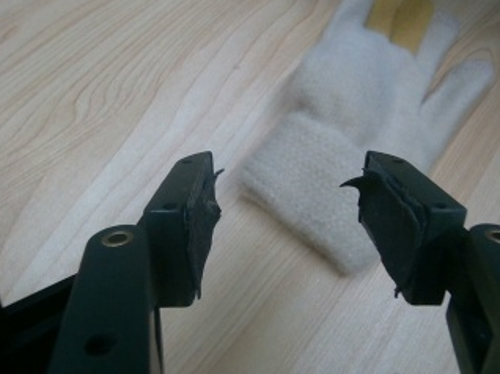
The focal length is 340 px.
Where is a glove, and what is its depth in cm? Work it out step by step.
Location: (367, 109)
Edge pixels: (292, 77), (430, 165)
Span in pixels = sqrt((430 - 292)^2 + (165 - 77)^2) = 164 px
Real span: about 9.1 cm
Depth = focal length * real span / span in pixels = 340 * 9.1 / 164 = 18.9 cm
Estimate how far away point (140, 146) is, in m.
0.18
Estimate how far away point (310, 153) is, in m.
0.16
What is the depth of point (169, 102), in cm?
19.3
